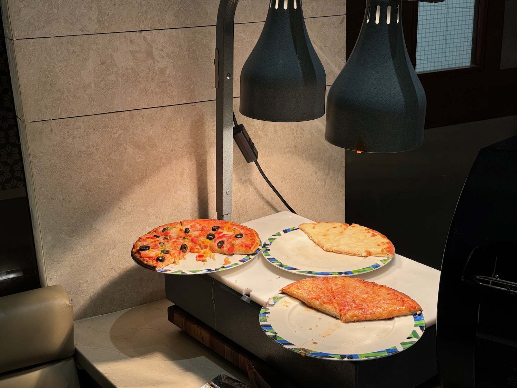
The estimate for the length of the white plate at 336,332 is 0.3 metres.
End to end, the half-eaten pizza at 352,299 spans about 0.3 metres.
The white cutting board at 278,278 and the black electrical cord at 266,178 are 0.5 metres apart.
